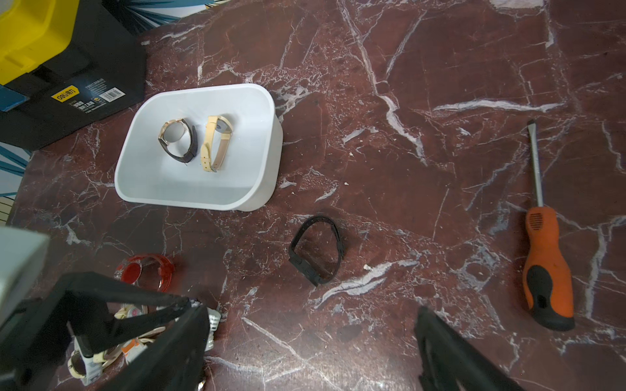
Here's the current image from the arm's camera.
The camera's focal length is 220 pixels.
The cream square-faced rubber-strapped watch seen at 218,124 sits 314 mm from the gripper's fingertips.
In the pointing direction, the distance still to close between the jaws and the black plastic-banded watch seen at 301,264 is 136 mm.
